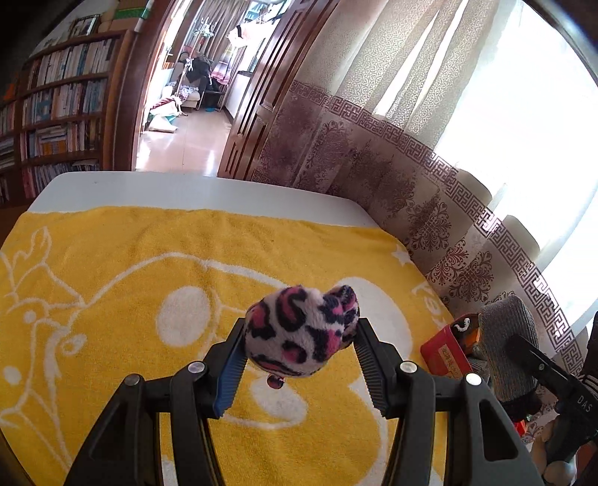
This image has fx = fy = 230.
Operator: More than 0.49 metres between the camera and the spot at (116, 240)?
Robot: no
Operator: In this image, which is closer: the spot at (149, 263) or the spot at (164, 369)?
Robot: the spot at (164, 369)
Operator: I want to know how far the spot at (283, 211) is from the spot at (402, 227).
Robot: 0.321 metres
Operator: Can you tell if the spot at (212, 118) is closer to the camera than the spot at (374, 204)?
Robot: no
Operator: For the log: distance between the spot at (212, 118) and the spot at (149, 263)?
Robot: 4.044 metres
